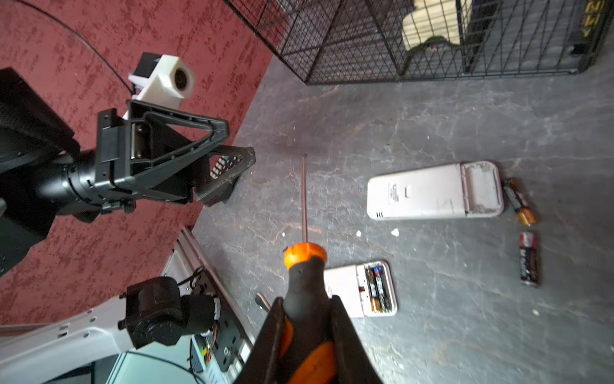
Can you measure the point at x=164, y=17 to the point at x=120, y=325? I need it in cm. 59.1 cm
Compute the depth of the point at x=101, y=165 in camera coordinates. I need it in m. 0.165 m
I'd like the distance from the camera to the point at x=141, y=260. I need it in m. 0.603 m
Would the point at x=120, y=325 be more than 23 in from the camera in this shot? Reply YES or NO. NO
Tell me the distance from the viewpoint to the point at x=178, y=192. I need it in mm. 217 mm
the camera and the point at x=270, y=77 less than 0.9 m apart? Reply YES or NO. YES
